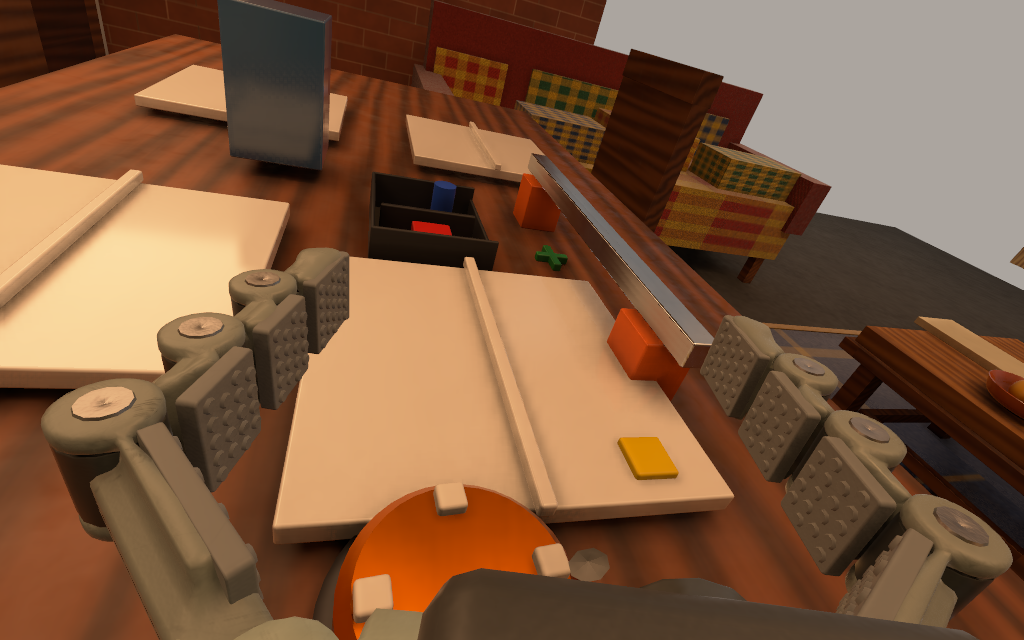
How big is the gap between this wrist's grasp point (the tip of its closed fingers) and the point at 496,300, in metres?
0.268

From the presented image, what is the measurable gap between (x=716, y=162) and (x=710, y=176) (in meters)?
0.075

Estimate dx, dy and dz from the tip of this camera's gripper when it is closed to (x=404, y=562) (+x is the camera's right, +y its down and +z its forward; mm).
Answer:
(-52, 102, 45)

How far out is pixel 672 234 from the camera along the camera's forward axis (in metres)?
2.505

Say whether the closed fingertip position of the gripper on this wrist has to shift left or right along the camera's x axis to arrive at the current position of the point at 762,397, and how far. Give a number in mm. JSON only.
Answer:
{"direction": "right", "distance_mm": 58}

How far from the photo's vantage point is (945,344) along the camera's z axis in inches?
60.37

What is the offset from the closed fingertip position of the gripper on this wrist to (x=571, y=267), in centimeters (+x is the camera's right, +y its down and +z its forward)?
(6.5, -6.2, 42.3)

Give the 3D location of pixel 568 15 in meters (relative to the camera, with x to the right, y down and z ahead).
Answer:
(0.348, -1.878, 2.903)

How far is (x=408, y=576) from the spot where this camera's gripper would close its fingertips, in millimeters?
124

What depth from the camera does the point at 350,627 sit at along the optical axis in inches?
6.77

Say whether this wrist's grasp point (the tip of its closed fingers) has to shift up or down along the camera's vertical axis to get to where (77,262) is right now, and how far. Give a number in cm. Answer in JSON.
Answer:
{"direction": "up", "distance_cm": 3.8}

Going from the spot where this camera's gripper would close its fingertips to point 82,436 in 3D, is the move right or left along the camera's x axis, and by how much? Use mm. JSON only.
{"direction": "left", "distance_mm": 69}

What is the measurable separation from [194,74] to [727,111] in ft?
9.858

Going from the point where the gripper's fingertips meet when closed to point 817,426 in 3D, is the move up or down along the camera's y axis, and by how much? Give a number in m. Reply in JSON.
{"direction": "down", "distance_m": 0.026}

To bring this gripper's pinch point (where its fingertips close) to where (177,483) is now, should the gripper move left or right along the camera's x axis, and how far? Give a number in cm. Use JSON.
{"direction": "left", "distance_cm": 5.3}

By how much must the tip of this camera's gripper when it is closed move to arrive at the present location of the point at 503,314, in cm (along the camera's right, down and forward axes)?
(-1.4, -0.3, 25.0)

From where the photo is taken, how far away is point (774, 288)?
9.545 ft

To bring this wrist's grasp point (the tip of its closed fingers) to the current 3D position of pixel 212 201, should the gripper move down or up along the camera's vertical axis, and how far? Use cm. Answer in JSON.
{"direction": "up", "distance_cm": 10.9}

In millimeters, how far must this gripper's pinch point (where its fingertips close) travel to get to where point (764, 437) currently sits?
72

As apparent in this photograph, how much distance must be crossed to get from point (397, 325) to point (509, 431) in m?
0.122
